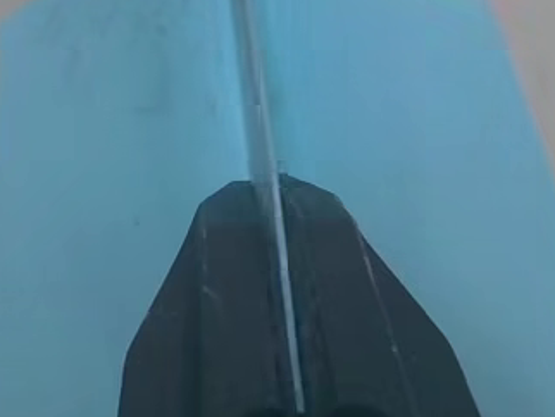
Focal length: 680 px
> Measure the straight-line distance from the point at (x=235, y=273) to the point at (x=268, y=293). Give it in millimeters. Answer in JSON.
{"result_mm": 4}
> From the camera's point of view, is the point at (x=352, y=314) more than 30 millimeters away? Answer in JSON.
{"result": true}
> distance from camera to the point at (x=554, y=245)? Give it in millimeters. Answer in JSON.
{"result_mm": 122}
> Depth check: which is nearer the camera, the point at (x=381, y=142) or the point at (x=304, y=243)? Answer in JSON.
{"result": "point at (x=304, y=243)"}
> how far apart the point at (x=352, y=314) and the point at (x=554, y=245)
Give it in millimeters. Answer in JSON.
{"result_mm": 66}
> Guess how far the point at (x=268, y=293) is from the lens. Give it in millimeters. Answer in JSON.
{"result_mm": 70}
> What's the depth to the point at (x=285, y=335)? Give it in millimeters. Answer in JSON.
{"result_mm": 68}
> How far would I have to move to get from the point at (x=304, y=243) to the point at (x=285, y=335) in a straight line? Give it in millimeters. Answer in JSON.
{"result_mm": 11}
